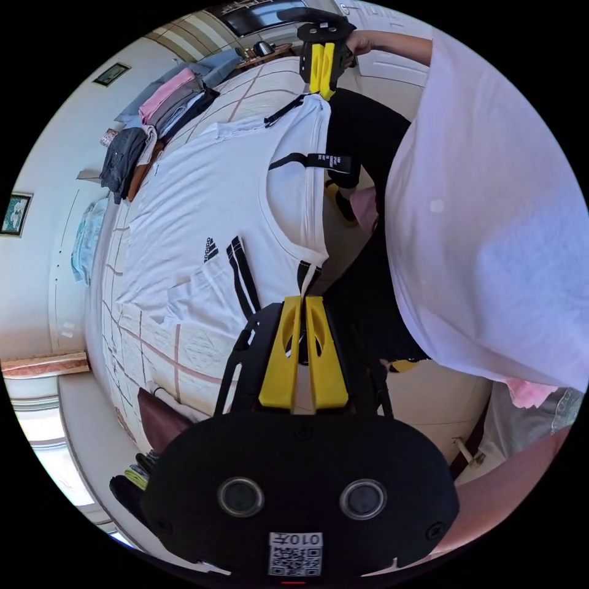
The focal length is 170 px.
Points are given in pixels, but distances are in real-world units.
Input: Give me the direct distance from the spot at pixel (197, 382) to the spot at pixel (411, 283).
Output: 0.387 m
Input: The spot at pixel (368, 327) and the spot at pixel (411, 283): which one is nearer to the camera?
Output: the spot at pixel (411, 283)
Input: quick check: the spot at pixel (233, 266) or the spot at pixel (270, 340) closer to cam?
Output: the spot at pixel (270, 340)
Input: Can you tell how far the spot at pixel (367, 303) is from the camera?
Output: 0.283 m
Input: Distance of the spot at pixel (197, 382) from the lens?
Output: 0.274 m
